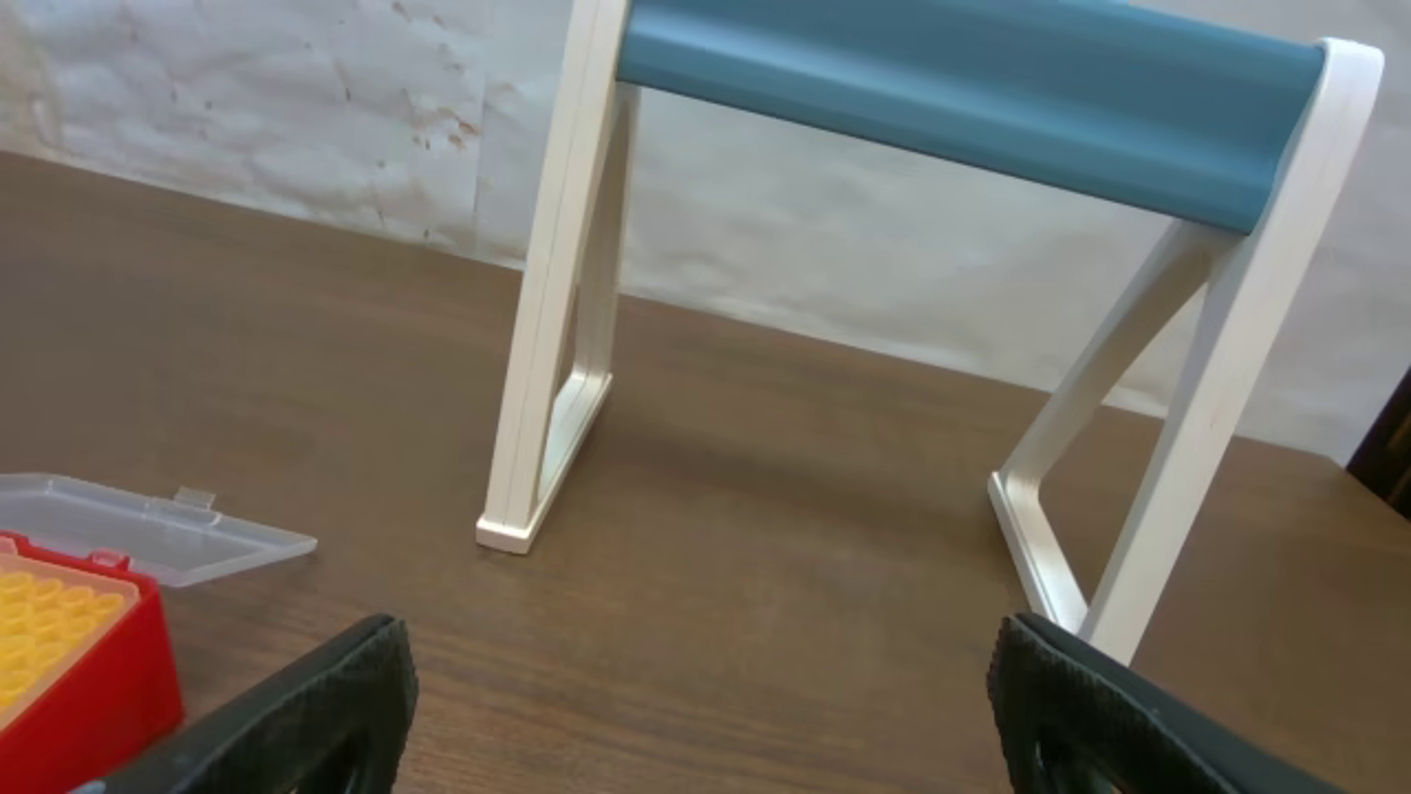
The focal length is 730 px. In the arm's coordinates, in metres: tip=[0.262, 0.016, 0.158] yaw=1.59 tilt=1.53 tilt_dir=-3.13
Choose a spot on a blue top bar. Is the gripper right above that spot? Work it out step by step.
Blue top bar: pixel (1125, 102)
Where the gripper would land: below the image
Gap right in the image: about 0.144 m
Gap up in the image: about 0.220 m
Image right, in the arm's axes = (cos(yaw), sin(yaw)) = (cos(1.59), sin(1.59)) = (-0.019, 1.000)
Image up, in the arm's axes = (-sin(yaw), cos(yaw)) = (-1.000, -0.019)
Move = gap right * image right + gap up * image up = 0.144 * (-0.019, 1.000) + 0.220 * (-1.000, -0.019) = (-0.223, 0.140) m
New position = tip + move = (0.262, 0.016) + (-0.223, 0.140) = (0.039, 0.156) m
Distance to move = sqrt((-0.223)^2 + 0.140^2) = 0.263 m
Lined up (within 0.02 m)? 0.263 >= 0.02, so no
